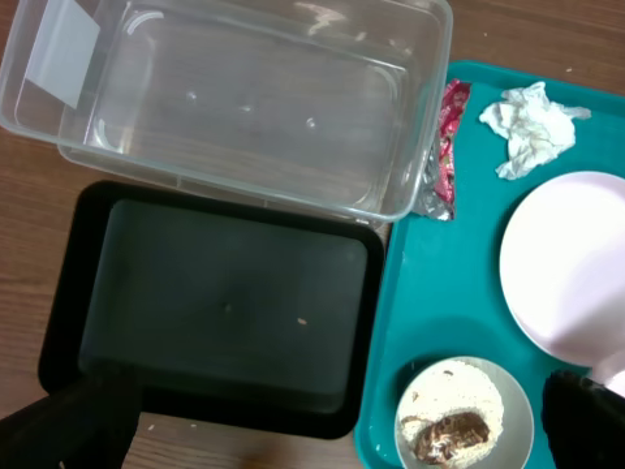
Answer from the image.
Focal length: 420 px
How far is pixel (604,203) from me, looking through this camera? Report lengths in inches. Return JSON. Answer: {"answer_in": 15.8}
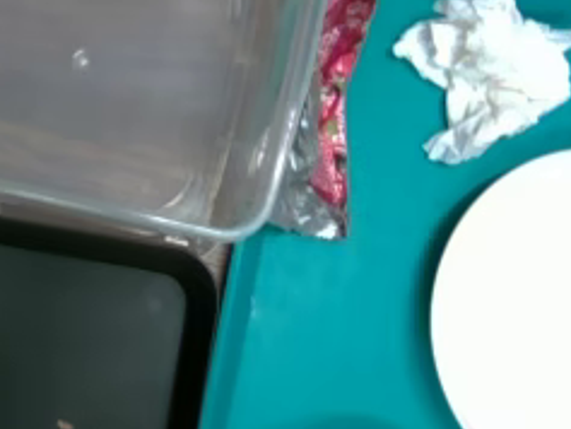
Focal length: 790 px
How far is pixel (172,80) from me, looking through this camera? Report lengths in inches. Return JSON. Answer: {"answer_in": 16.6}
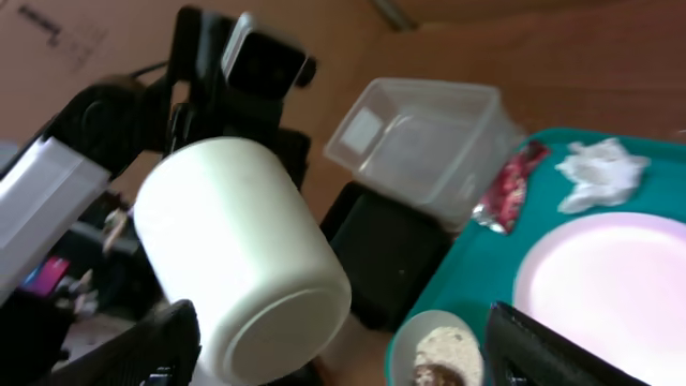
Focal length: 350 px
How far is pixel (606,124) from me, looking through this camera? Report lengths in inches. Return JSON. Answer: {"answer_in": 17.1}
